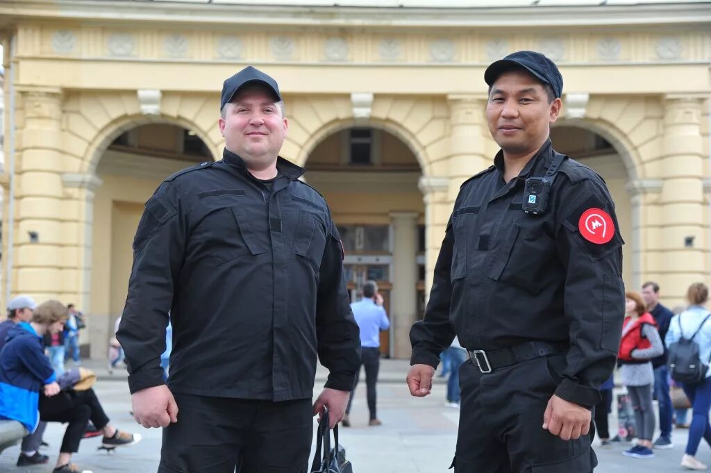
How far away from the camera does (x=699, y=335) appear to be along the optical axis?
955 cm

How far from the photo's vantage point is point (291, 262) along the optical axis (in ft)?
12.4

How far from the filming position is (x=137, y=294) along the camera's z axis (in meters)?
3.54

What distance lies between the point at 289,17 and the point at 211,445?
1778 cm

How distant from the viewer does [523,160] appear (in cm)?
386

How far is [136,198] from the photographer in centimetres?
2592

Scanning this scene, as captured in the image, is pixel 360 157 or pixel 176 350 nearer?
pixel 176 350

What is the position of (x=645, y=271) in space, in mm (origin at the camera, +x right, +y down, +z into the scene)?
(6950, 832, 20984)

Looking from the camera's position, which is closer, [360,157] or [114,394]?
[114,394]

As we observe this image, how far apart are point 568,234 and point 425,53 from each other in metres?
18.0

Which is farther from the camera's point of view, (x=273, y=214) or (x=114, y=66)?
(x=114, y=66)

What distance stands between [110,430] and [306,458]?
6.14 m

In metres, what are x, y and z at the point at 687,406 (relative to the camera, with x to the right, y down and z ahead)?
(4.29, 2.20, 11.31)

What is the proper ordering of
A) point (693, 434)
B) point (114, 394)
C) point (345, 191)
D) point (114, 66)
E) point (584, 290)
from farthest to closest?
point (345, 191), point (114, 66), point (114, 394), point (693, 434), point (584, 290)

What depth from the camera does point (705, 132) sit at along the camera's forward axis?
21.2 m

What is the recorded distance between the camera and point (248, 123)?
3.90 m

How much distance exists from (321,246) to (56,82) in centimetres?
1806

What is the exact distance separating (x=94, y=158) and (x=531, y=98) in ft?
62.1

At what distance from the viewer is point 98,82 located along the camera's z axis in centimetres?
2050

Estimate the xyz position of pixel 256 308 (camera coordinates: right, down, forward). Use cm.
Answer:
(-41, 30, 366)

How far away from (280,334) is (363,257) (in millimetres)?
23883

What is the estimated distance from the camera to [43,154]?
2056 cm

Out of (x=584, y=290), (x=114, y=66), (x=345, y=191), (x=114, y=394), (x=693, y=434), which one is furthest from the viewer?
(x=345, y=191)
